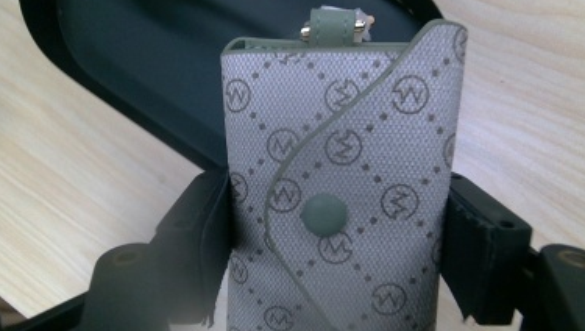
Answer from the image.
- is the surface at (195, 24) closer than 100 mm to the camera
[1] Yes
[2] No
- 2
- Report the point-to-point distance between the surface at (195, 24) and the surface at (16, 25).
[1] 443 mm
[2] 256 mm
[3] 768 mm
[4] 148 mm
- 4
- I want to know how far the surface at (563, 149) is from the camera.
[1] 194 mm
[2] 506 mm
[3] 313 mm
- 1
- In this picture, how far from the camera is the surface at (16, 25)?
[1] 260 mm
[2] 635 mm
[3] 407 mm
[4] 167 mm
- 1
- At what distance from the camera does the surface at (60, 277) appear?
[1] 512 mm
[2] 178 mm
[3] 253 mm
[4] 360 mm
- 3
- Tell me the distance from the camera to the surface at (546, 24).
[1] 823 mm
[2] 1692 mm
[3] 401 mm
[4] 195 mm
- 4
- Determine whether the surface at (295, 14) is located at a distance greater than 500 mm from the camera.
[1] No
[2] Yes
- 1
